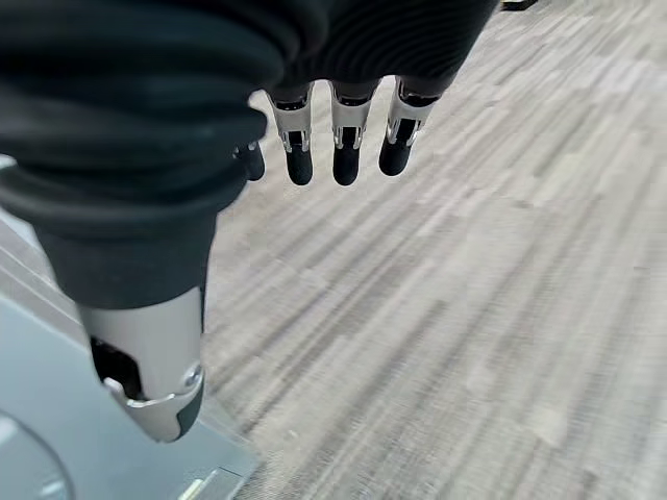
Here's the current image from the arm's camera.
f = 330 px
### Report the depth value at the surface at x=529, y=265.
The estimated depth of the surface at x=529, y=265 from the camera is 0.584 metres.

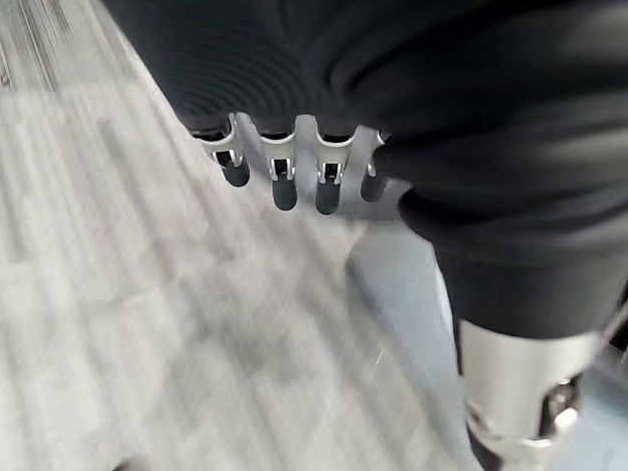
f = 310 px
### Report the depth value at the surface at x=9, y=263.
The estimated depth of the surface at x=9, y=263 from the camera is 0.502 metres.

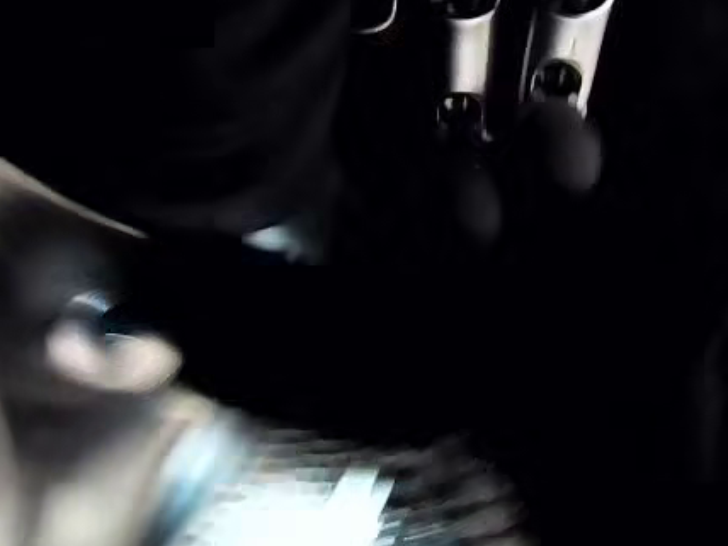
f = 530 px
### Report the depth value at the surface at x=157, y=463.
The estimated depth of the surface at x=157, y=463 from the camera is 0.069 metres.

